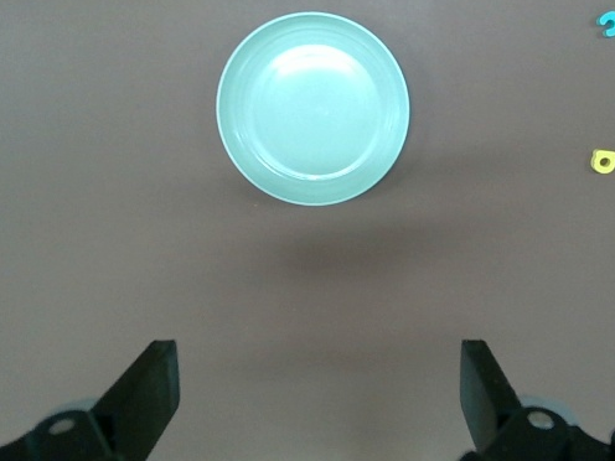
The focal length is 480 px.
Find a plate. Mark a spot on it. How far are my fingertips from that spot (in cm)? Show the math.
Where the fingertips would meet: at (320, 350), depth ≈ 16.4 cm
Plate: at (313, 108), depth ≈ 51.2 cm
Ahead = object depth − fingertip depth = 51.2 − 16.4 = 34.8 cm
Right of the fingertips ≈ -3.0 cm
Down from the fingertips ≈ -12.7 cm
Total distance = √(ahead² + right² + down²) = √(34.8² + (-3.0)² + (-12.7)²) = 37.2 cm
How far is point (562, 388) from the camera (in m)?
0.58
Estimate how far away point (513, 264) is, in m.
0.55
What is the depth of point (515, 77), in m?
0.51
